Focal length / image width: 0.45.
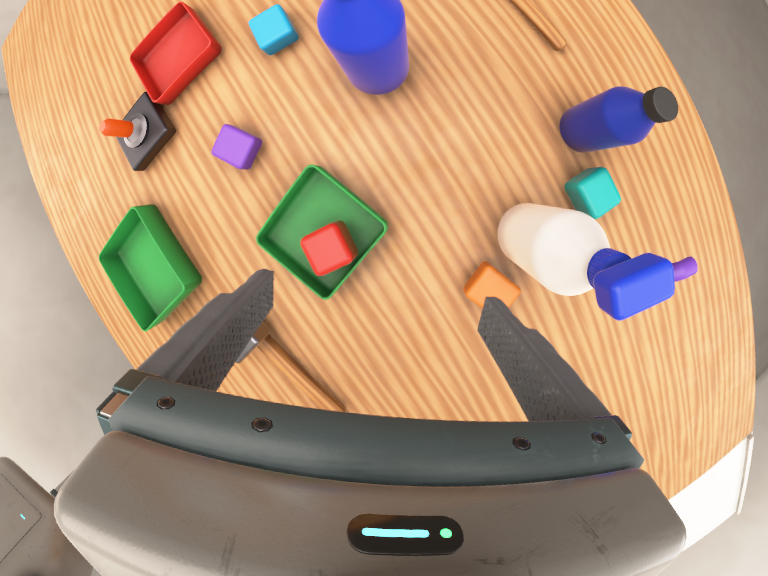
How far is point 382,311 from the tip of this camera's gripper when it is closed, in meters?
0.242

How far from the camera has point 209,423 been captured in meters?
0.064

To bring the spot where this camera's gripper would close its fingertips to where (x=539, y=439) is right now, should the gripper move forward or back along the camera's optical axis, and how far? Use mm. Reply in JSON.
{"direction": "back", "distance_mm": 136}

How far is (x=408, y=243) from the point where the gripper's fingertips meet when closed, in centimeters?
22.5

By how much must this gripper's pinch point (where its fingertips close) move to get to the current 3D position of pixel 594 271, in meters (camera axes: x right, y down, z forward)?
(0.143, -0.019, -0.006)

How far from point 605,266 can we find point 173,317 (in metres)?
0.568

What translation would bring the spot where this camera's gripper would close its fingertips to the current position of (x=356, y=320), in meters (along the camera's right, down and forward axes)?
(-0.033, 0.035, 0.248)

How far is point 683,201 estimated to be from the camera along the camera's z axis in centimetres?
36.2

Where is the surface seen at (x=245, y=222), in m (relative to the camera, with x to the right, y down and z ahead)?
(-0.185, -0.087, 0.433)

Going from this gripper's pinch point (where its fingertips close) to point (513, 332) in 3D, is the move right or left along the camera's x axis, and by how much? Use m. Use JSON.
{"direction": "right", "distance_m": 0.067}

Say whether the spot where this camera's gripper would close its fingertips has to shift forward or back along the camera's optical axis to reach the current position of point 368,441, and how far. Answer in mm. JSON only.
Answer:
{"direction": "back", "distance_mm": 140}

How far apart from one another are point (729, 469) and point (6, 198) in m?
2.888

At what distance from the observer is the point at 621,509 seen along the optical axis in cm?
4.9

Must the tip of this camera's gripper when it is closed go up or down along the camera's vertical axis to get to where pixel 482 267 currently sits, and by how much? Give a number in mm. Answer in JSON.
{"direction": "up", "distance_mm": 33}

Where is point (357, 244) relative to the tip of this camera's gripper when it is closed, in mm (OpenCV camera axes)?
(-30, -62, 217)

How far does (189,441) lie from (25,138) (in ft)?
3.025

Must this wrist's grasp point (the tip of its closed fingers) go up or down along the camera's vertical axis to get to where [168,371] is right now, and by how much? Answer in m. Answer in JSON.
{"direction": "down", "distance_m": 0.018}

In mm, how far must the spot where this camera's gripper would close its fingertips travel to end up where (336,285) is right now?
239

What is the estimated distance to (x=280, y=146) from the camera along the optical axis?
40.2 cm

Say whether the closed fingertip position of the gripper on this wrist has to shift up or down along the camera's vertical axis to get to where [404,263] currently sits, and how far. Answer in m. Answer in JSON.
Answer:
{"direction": "up", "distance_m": 0.039}
